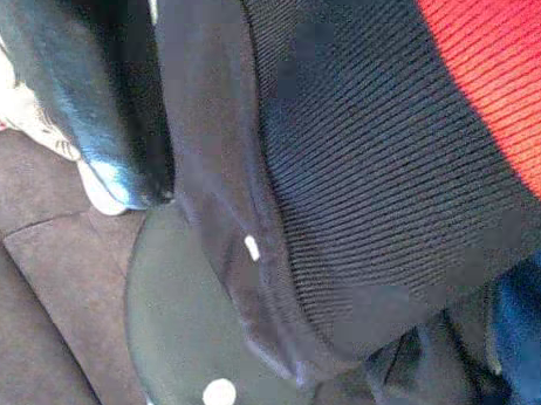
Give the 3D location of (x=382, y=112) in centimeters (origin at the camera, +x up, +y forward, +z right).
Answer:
(1.5, 7.9, 1.9)

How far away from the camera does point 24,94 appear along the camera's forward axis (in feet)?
2.059

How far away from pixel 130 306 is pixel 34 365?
22.05 inches

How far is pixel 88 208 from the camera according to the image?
2.580ft

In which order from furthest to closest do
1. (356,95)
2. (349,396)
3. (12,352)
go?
(12,352), (349,396), (356,95)

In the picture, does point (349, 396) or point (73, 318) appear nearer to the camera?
point (349, 396)

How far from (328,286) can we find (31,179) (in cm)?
81.8

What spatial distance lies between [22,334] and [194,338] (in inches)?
24.10

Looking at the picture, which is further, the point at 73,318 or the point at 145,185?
the point at 73,318

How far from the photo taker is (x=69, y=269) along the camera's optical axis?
2.510ft

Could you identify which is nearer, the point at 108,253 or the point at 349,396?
the point at 349,396

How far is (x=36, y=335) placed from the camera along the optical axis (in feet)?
2.429

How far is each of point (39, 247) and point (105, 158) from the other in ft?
2.605

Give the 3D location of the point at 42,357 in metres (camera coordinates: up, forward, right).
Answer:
(-0.255, 0.731, -0.375)

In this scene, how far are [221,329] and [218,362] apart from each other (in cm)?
1.9

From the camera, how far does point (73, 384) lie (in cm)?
72.6

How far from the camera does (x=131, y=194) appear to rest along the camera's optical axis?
0.085 m

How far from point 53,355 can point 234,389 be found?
0.612 m

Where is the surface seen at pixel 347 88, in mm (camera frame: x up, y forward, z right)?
(20, 83, 13)

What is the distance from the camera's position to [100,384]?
73.1cm

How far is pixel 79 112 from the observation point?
0.066 metres

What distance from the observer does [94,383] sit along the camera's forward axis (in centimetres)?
73.2

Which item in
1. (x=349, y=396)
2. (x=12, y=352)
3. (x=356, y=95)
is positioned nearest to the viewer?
(x=356, y=95)
